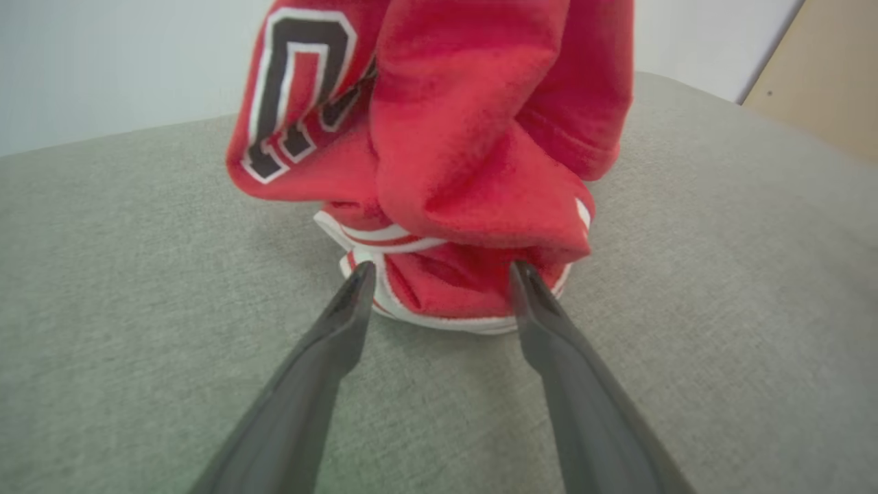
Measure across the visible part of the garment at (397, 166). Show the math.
Physical size ≈ 15.0 cm
Opposite edges: (227, 166), (609, 166)
Size in the image = 609 - 227 = 382 px
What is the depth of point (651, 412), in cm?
11.1
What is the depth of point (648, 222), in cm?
17.9
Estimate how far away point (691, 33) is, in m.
0.694
